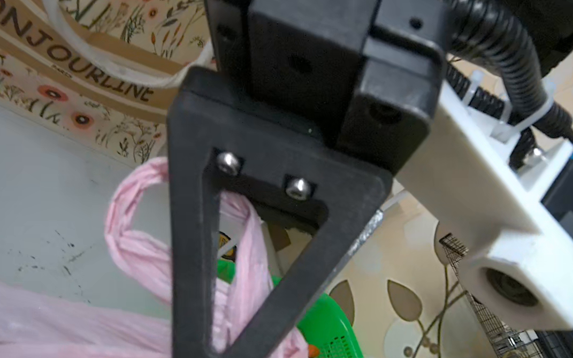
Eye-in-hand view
Input: What distance is the surface at (270, 318) from the camera at? (in centimeters)
Output: 9.7
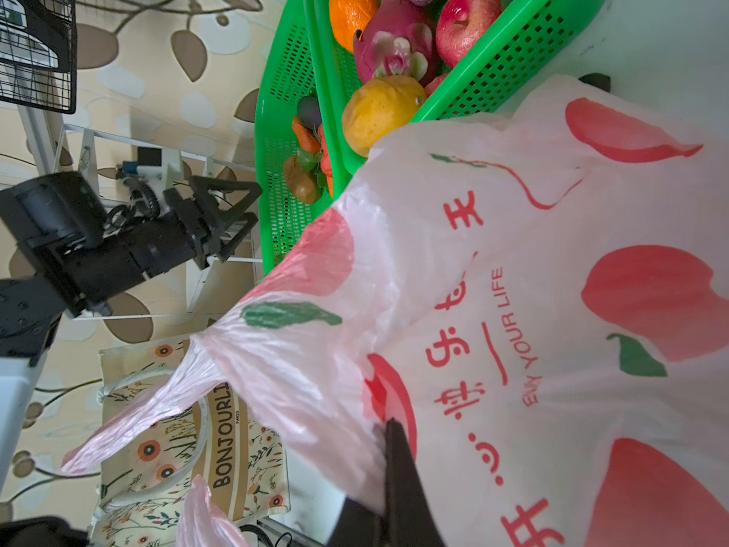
Input: What distance is the surface at (381, 521) from the camera at? (in centimeters)
Output: 6.3
